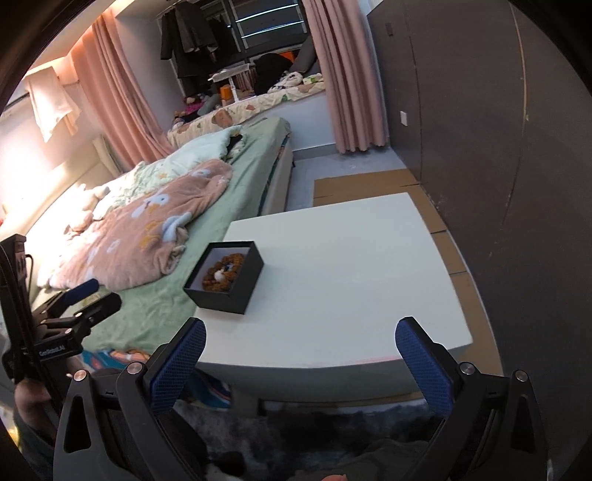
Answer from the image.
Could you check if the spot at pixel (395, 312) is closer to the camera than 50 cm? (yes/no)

yes

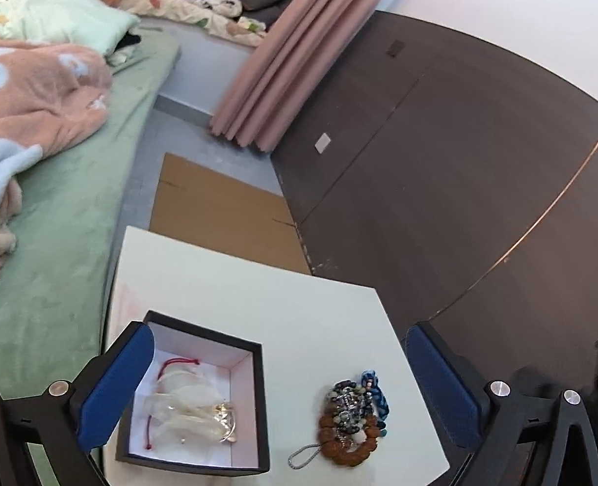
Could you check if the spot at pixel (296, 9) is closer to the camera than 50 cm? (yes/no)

no

